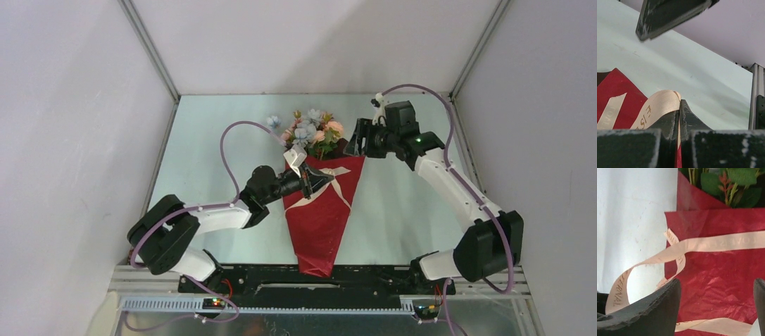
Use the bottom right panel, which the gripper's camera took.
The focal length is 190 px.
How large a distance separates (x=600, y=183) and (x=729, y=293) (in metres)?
0.494

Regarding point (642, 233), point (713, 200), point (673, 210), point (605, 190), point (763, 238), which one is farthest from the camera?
point (605, 190)

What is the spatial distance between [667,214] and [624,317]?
33.8cm

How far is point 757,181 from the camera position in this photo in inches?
11.67

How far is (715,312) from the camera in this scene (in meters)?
0.329

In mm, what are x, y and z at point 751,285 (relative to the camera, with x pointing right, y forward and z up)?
(110, 284, -52)

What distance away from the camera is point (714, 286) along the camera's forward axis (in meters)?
0.324

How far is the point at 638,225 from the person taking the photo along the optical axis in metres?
0.505

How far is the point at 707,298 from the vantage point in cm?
33.8

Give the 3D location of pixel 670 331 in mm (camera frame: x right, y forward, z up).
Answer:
(-6, 116, -47)

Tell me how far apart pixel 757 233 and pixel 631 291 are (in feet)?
1.281

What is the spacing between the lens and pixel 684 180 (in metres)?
0.331

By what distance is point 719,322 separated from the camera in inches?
12.64

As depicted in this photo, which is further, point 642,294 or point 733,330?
point 642,294

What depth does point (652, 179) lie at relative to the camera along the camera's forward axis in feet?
1.527

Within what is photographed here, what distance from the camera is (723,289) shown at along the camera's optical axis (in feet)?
1.032

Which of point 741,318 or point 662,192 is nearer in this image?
point 741,318

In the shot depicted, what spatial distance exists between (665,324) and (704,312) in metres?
0.260

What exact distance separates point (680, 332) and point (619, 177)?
41.7cm

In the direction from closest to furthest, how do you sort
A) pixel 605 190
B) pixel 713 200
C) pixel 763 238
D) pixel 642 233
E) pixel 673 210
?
pixel 763 238 → pixel 713 200 → pixel 673 210 → pixel 642 233 → pixel 605 190

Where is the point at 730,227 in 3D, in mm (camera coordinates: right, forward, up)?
(76, 290, 38)

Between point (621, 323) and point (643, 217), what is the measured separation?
44.3cm

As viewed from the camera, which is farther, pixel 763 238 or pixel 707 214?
pixel 707 214
